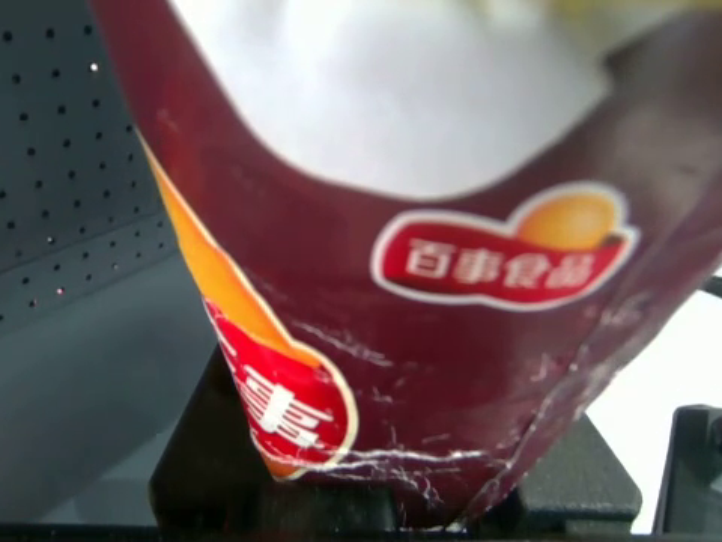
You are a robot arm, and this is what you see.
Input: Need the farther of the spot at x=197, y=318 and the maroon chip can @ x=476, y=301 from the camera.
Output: spot at x=197, y=318
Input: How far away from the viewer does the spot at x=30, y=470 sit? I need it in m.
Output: 0.28
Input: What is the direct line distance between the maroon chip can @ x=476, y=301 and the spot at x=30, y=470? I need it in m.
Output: 0.33
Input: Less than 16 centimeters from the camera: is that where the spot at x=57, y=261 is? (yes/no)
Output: no
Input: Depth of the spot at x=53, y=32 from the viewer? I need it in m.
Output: 0.28
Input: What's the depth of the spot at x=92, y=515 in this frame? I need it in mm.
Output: 268
